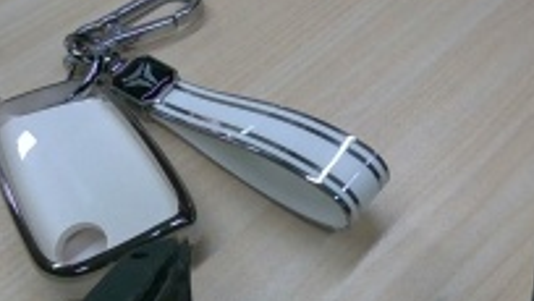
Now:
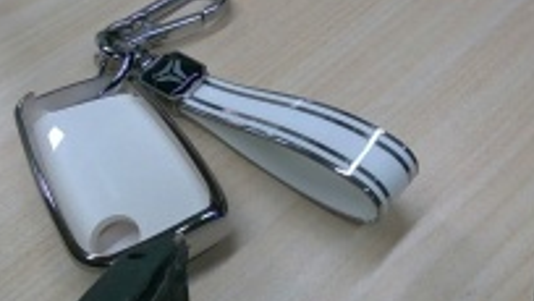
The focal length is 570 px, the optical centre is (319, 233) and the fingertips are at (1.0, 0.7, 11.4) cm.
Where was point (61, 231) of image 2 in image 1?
[24, 239]
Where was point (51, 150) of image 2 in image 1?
[18, 155]
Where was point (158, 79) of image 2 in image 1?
[128, 84]
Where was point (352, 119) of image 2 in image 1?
[324, 126]
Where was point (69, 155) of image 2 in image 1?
[36, 161]
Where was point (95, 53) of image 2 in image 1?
[64, 57]
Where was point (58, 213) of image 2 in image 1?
[22, 220]
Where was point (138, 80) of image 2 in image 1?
[107, 85]
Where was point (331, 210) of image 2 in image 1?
[302, 217]
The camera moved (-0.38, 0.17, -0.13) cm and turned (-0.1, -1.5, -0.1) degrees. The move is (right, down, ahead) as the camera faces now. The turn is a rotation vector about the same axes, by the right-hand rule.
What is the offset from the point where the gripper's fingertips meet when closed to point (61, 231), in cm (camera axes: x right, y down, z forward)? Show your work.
Match in image 1: (24, 239)
Lens distortion: small, but there's too little parallax to triangulate reliably
Depth by eye ≈ 14.4 cm
Right of the camera = (x - centre x) · depth / focal length = (61 - 319) · 14.4 / 570 = -6.5 cm
Down from the camera = (y - centre y) · depth / focal length = (231 - 233) · 14.4 / 570 = -0.1 cm
From the fingertips = (right, down, depth) - fingertips = (-6.5, -0.1, 14.4) - (1.0, 0.7, 11.4) = (-7.5, -0.8, 3.0) cm
Would the fingertips close on that exact spot? no
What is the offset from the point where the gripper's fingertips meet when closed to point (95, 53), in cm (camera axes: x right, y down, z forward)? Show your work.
Match in image 1: (64, 57)
Lens distortion: small, but there's too little parallax to triangulate reliably
Depth by eye ≈ 18.9 cm
Right of the camera = (x - centre x) · depth / focal length = (95 - 319) · 18.9 / 570 = -7.4 cm
Down from the camera = (y - centre y) · depth / focal length = (53 - 233) · 18.9 / 570 = -6.0 cm
From the fingertips = (right, down, depth) - fingertips = (-7.4, -6.0, 18.9) - (1.0, 0.7, 11.4) = (-8.4, -6.7, 7.5) cm
Would the fingertips close on that exact spot? no
